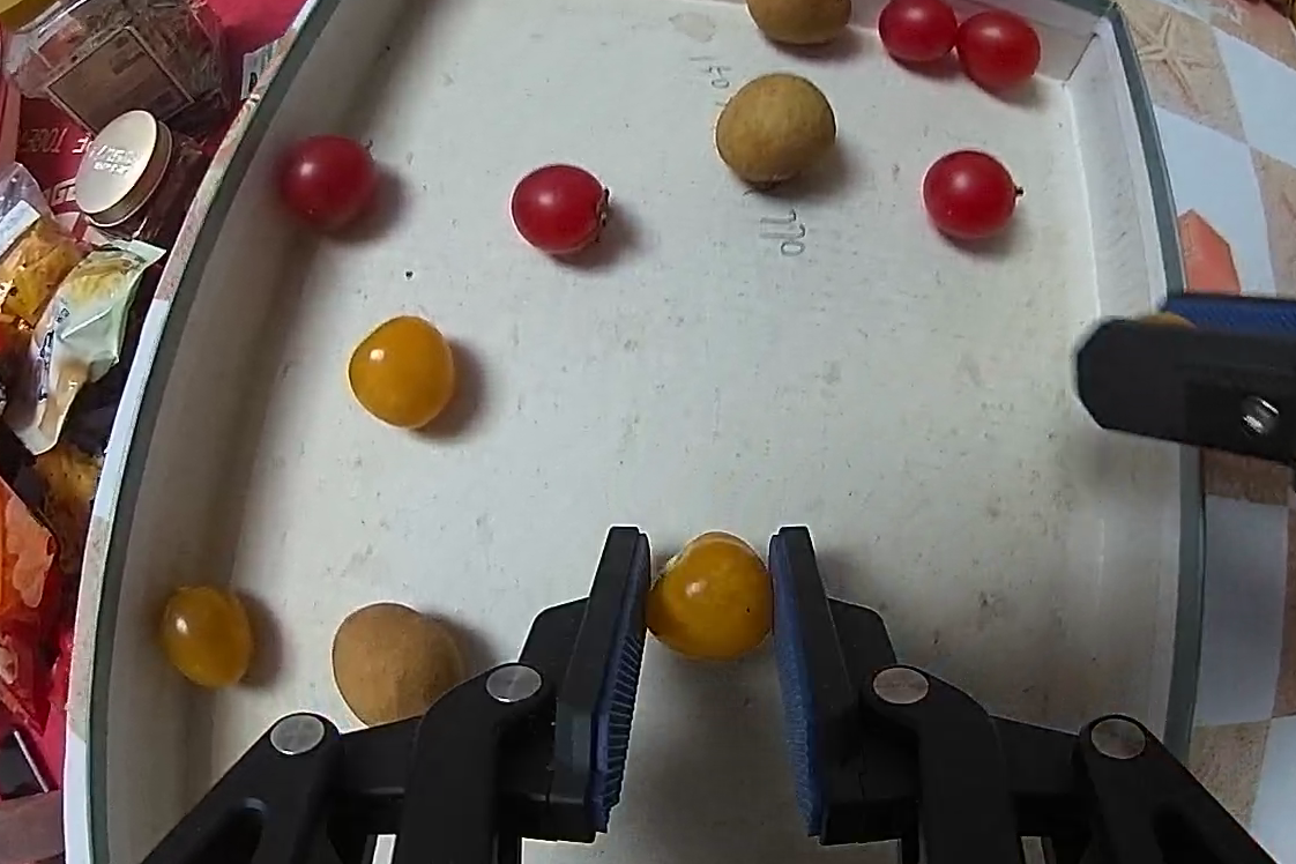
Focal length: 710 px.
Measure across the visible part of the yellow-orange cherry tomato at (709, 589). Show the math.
Physical span ≈ 2.2 cm
Endpoints: (709, 531), (709, 661)
Span in pixels = 661 - 531 = 130 px
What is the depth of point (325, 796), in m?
0.057
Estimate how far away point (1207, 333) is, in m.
0.087
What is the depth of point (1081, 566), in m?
0.142
